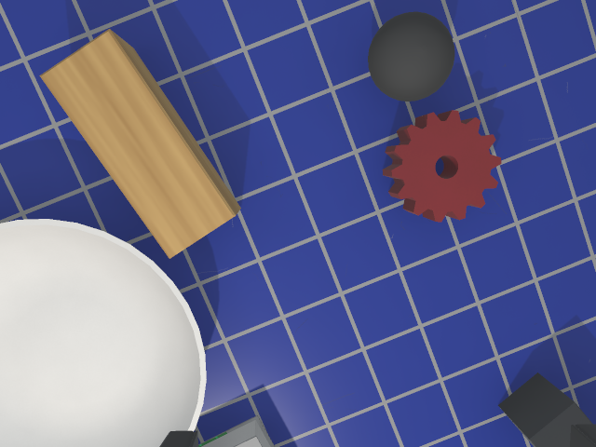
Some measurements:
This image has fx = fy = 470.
Q: Give me the depth of the bowl near 91,342. Answer in meters. Just the number.
A: 0.267
Q: How far does the camera sit from the gear near 457,161? Answer in meters. Just the number.
A: 0.247
Q: Which one's nearer, the ball near 411,56 or the spot at pixel 331,239?
A: ball near 411,56
Q: How far would I have to move to get from the spot at pixel 529,329 to the block near 142,142 in a straight line? Answer in meters. Just the number.
A: 0.245
Q: the block near 142,142 further than 0.093 m from cam
Yes or no?
A: yes
Q: distance camera the spot at pixel 336,35
Answer in meters. Just the number.
A: 0.256
Q: What's the depth to the spot at pixel 431,126? Answer in meters. Just the number.
A: 0.244
Q: how far between the gear near 457,161 and the bowl near 91,342
Answer in meters. Just the number.
A: 0.226
